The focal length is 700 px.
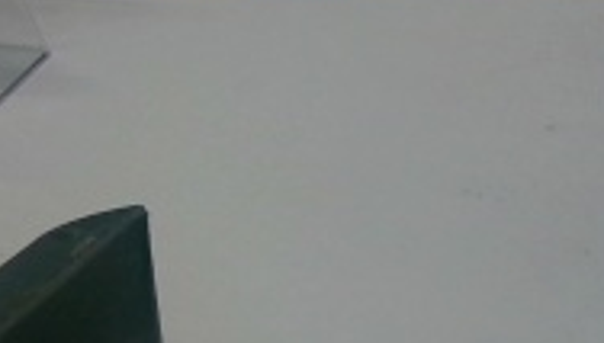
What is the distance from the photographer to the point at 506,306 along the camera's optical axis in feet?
0.729

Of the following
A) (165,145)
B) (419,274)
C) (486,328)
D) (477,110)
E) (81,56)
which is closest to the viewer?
(486,328)

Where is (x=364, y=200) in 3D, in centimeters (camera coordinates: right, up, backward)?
(2.5, -1.1, -27.0)

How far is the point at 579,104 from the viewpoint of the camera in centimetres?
28.6

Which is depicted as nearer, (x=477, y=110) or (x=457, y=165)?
(x=457, y=165)

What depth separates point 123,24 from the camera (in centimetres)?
39.8

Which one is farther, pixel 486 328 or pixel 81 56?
pixel 81 56

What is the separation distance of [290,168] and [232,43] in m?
0.103

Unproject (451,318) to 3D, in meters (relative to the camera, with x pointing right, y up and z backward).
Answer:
(0.049, -0.048, -0.223)

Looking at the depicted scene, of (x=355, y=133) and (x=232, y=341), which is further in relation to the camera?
(x=355, y=133)

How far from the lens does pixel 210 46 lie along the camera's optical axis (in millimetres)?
368

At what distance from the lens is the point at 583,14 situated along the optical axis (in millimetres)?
333

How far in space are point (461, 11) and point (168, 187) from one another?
0.562 ft

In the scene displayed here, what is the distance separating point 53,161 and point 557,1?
251 millimetres

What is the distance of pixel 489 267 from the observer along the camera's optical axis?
0.235m

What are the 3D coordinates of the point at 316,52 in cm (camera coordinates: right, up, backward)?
(0.8, 5.8, -34.7)

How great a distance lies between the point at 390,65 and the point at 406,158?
65 mm

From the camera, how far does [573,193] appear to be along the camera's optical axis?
25.1cm

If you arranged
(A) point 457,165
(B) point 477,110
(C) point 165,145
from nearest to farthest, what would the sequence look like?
(A) point 457,165 → (B) point 477,110 → (C) point 165,145

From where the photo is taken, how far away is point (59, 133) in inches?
13.16

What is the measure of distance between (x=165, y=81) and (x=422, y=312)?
0.603 ft

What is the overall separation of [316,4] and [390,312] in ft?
0.670

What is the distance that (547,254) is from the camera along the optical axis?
233mm
